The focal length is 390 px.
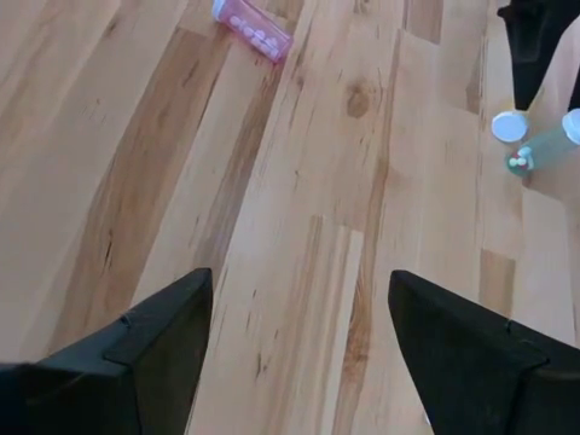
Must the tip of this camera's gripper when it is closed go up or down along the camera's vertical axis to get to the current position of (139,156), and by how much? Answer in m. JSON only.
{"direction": "up", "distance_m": 0.060}

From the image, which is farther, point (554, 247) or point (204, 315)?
point (554, 247)

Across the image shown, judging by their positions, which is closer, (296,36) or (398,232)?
(398,232)

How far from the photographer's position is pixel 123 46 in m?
0.28

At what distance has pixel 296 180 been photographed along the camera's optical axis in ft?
0.92

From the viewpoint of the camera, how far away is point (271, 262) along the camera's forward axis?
0.832ft

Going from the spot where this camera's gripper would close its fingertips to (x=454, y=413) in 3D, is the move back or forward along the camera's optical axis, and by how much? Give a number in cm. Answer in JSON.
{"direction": "back", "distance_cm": 3.1}

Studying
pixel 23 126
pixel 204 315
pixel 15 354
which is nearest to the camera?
pixel 204 315

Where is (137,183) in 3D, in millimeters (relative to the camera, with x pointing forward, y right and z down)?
(246, -98, -22)

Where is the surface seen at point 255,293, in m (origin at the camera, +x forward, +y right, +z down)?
(0.244, -0.022, 0.047)

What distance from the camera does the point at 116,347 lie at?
6.1 centimetres

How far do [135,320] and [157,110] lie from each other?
0.743 ft

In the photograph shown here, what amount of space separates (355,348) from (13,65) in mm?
290

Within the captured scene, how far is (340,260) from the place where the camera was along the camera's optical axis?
0.878 feet

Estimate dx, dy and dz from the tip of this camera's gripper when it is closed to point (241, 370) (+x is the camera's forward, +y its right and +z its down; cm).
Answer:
(11.6, -3.4, 6.9)

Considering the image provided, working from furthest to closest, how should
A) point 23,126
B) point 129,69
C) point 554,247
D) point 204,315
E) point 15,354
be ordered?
point 554,247
point 129,69
point 23,126
point 15,354
point 204,315

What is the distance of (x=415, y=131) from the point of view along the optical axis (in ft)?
1.07

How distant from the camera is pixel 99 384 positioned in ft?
0.15

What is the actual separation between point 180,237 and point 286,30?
7.80 inches

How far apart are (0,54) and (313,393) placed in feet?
0.97

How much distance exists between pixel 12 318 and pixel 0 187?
78 mm

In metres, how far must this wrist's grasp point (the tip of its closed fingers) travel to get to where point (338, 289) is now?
0.16

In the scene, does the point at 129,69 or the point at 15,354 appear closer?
the point at 15,354

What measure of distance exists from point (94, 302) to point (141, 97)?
0.14 meters

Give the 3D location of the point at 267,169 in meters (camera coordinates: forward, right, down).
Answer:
(0.276, -0.016, -0.033)

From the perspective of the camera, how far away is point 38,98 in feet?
0.81

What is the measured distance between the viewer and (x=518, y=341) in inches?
2.71
